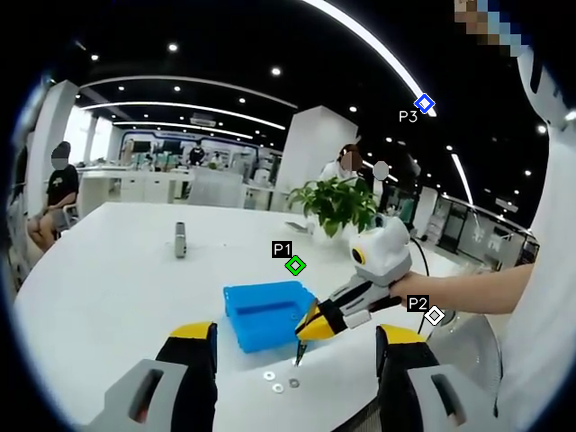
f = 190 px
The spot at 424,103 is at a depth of 1511 mm.
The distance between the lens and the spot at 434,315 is 441 mm.
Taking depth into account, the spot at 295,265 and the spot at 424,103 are 2436 mm apart.
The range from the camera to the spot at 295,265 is 604 mm.
